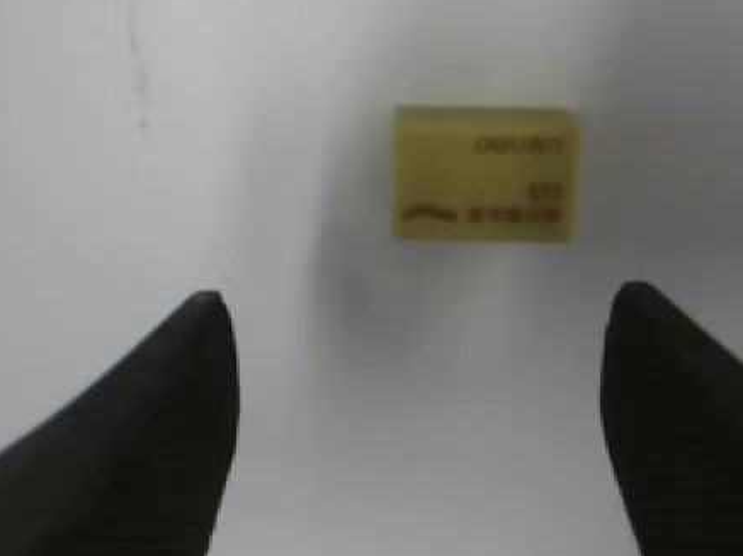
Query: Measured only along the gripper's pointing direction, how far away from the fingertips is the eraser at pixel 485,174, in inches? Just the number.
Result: 0.9
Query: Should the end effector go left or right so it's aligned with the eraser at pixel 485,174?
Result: right
